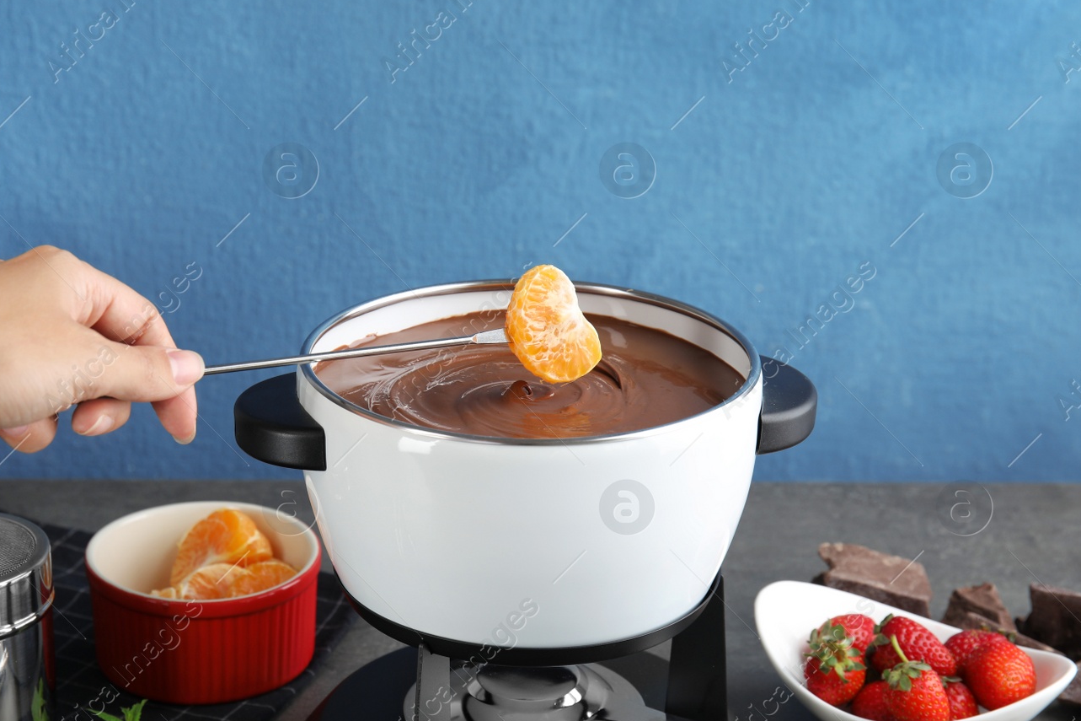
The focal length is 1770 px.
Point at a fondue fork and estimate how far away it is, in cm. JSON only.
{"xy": [361, 351], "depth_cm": 69.2}
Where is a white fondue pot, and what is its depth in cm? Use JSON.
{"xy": [527, 492], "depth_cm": 62.4}
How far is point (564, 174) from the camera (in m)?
1.070
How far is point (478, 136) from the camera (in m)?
1.063
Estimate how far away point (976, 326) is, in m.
1.108
